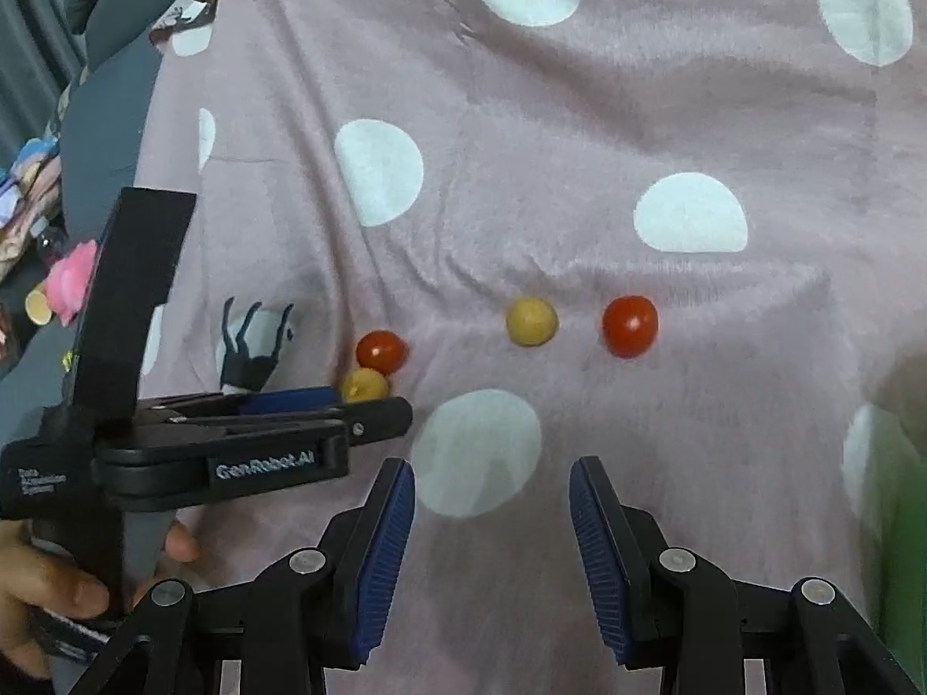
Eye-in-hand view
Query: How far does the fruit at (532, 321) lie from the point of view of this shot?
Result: 25 centimetres.
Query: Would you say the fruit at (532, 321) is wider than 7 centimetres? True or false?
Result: False.
